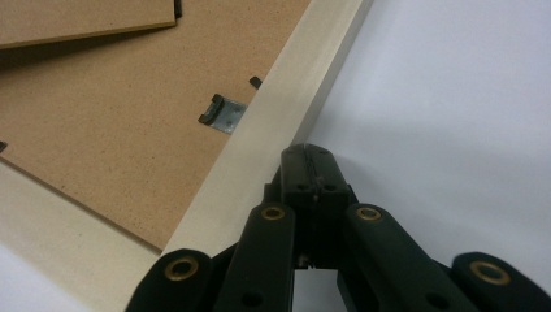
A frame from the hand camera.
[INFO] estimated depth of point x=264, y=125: 12 cm
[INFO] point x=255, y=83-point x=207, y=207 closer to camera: point x=207, y=207
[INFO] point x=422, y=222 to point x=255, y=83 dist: 10 cm
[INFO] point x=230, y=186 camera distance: 10 cm
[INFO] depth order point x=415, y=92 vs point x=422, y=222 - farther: point x=415, y=92
